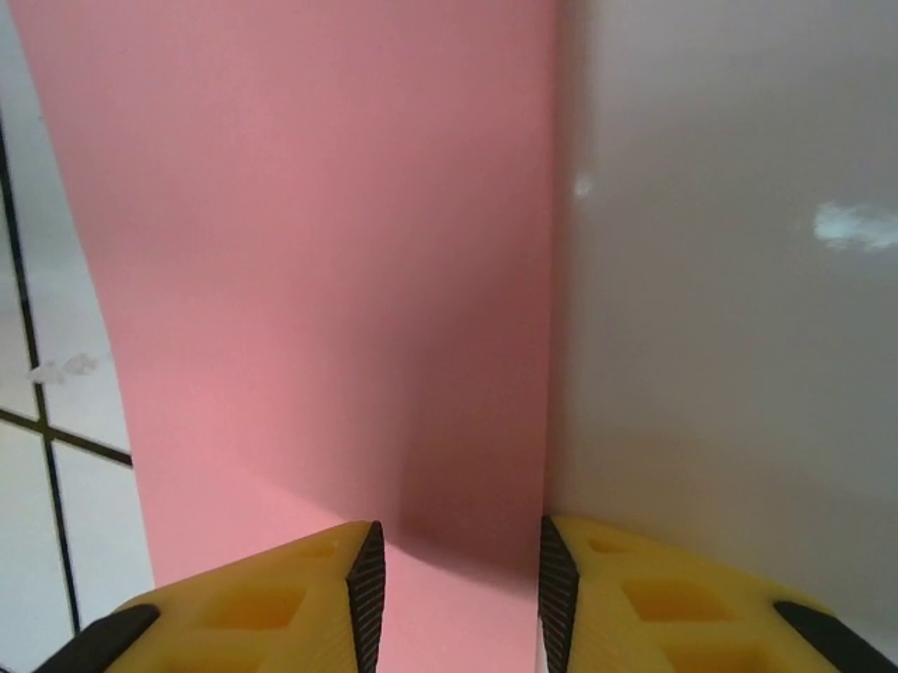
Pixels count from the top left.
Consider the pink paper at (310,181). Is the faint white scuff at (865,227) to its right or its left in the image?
Right.
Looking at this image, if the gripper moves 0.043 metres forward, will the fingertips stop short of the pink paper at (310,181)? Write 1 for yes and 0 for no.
0
